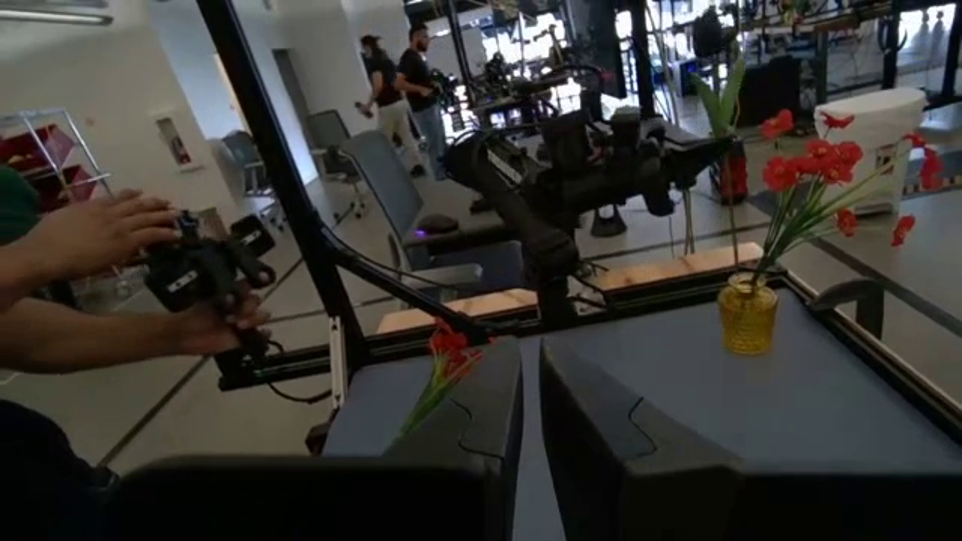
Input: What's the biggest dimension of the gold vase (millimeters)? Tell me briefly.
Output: Looks like 110 millimetres.
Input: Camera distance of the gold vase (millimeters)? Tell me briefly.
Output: It's about 649 millimetres away.
